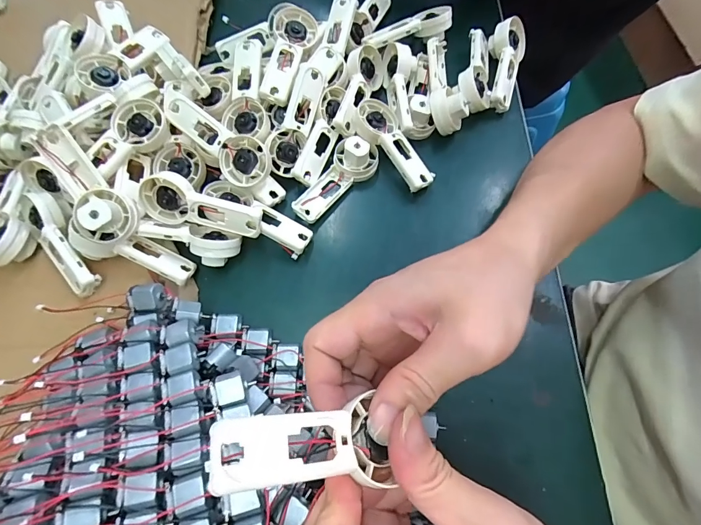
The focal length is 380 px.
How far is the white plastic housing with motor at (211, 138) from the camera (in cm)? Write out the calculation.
Edge pixels: (170, 89), (262, 180)
Physical size ≈ 10.5 cm
Size in pixels = sqrt((262 - 170)^2 + (180 - 89)^2) = 129 px
Depth = focal length * physical size / size in pixels = 380 * 10.5 / 129 = 30.9 cm
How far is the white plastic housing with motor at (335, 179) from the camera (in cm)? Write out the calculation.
Edge pixels: (369, 143), (307, 222)
Physical size ≈ 8.7 cm
Size in pixels = sqrt((369 - 307)^2 + (222 - 143)^2) = 100 px
Depth = focal length * physical size / size in pixels = 380 * 8.7 / 100 = 33.1 cm
